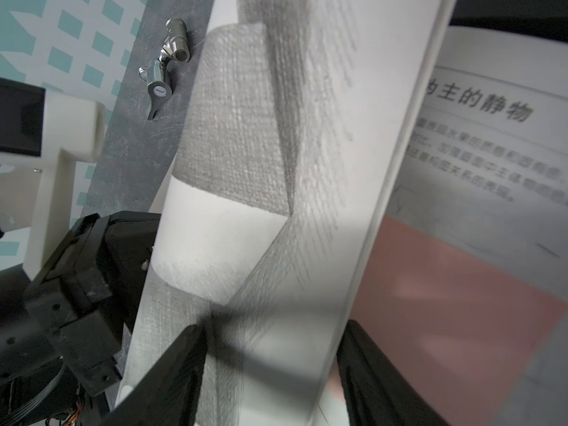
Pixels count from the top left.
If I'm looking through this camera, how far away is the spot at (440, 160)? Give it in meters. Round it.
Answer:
0.11 meters
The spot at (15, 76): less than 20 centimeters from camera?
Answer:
no
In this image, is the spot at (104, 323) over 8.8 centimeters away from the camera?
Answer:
yes
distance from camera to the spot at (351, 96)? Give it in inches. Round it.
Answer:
3 inches
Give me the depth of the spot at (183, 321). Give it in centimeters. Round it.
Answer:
9 centimeters
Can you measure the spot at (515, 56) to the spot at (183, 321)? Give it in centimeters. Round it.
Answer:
16 centimeters
